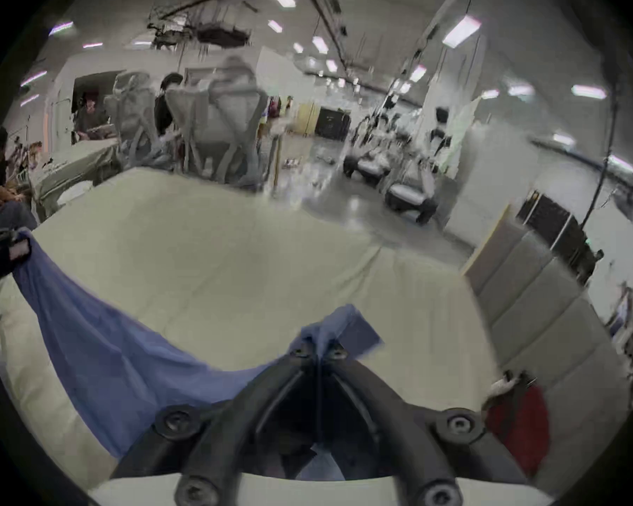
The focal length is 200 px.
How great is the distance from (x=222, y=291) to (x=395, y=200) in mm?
2418

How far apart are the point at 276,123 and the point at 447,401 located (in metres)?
1.911

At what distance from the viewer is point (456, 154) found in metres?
2.320

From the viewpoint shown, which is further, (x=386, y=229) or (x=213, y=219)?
(x=386, y=229)

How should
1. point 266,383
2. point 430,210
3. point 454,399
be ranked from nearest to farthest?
point 266,383
point 454,399
point 430,210

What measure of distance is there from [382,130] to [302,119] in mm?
4212

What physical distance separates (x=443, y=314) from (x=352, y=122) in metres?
6.802

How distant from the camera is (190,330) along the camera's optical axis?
0.334m

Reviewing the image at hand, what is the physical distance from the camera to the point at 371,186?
3.129m

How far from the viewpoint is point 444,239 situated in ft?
7.494

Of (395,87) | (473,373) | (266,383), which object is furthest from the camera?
(395,87)

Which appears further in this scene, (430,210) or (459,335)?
(430,210)

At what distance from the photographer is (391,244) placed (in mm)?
789

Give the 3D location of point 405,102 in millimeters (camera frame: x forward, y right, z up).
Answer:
(4712, 2742, 4759)

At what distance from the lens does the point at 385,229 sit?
202.0 cm

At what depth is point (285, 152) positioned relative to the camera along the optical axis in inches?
143.94

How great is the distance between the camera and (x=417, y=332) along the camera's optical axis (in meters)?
0.463

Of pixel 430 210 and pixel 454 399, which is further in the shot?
pixel 430 210

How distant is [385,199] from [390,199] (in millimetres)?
115

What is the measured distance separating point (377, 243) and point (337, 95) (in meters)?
6.771

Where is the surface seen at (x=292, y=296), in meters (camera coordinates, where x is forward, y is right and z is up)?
(0.474, -0.059, -0.105)

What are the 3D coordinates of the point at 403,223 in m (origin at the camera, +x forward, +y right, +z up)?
(2.282, 1.062, 0.367)

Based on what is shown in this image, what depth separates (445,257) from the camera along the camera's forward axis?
1898mm
